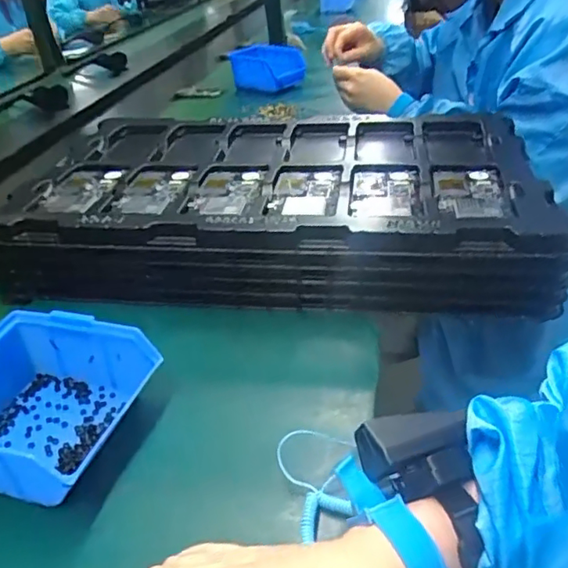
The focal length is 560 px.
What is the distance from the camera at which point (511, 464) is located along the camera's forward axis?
28.5 centimetres

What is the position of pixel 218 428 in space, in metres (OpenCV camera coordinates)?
(-0.051, 0.112, 0.432)

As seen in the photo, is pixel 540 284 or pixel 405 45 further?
pixel 405 45

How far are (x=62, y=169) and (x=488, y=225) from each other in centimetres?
48.0

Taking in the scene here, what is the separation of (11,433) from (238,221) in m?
0.257

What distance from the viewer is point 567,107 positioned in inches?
27.06

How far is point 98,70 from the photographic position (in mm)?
1453

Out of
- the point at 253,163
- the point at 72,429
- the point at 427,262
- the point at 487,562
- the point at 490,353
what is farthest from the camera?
the point at 490,353

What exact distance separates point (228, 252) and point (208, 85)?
81.6cm

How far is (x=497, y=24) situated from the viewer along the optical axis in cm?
72.4

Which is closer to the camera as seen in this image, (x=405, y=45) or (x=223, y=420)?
(x=223, y=420)

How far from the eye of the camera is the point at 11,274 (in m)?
0.553

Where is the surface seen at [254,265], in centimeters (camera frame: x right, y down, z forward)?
(-2.7, -1.7, 51.4)

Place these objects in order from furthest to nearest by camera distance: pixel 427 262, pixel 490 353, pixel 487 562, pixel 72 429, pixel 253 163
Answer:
1. pixel 490 353
2. pixel 253 163
3. pixel 427 262
4. pixel 72 429
5. pixel 487 562

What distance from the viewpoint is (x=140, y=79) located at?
1444 millimetres

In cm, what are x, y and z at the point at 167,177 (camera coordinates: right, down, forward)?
(-13.2, -12.2, 63.1)

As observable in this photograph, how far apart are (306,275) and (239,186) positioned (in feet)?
0.490

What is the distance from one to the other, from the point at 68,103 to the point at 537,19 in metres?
0.997

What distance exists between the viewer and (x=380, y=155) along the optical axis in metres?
0.730

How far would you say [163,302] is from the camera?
0.551 meters

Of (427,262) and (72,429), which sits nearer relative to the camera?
(72,429)

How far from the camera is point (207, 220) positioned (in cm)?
52.5

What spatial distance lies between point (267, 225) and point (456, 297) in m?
0.184
